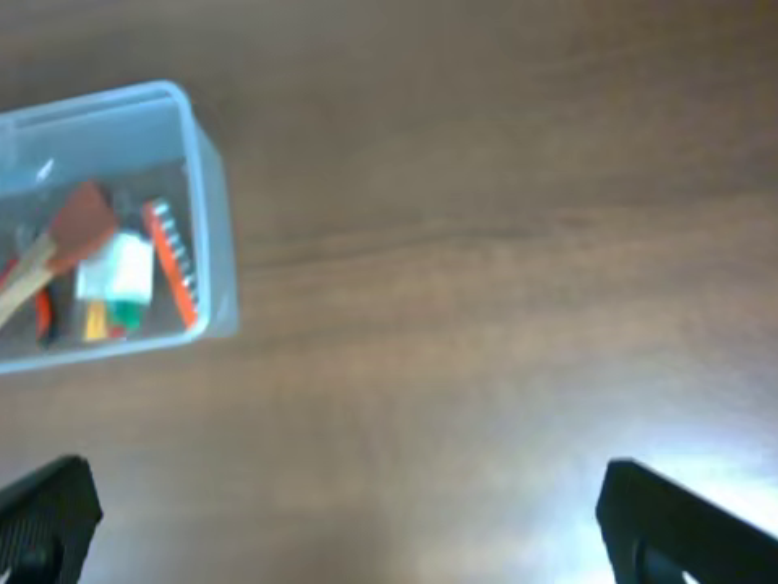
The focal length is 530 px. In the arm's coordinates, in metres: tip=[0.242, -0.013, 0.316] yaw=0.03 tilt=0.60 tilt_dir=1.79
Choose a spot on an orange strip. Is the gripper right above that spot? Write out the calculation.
Orange strip: at (175, 278)
Where the gripper would land: (397, 400)
Offset right in the image ≈ -0.180 m
Offset up in the image ≈ 0.097 m
Image right, in the arm's axes = (cos(yaw), sin(yaw)) = (cos(0.03), sin(0.03)) = (1.000, 0.030)
Image up, in the arm's axes = (-sin(yaw), cos(yaw)) = (-0.030, 1.000)
Move = offset right × image right + offset up × image up = -0.180 × (1.000, 0.030) + 0.097 × (-0.030, 1.000) = (-0.183, 0.092) m
New position = tip + move = (0.242, -0.013) + (-0.183, 0.092) = (0.059, 0.079) m
Distance to move = √((-0.183)² + 0.092²) = 0.205 m
Lined up (within 0.02 m)? 0.205 ≥ 0.02, so no
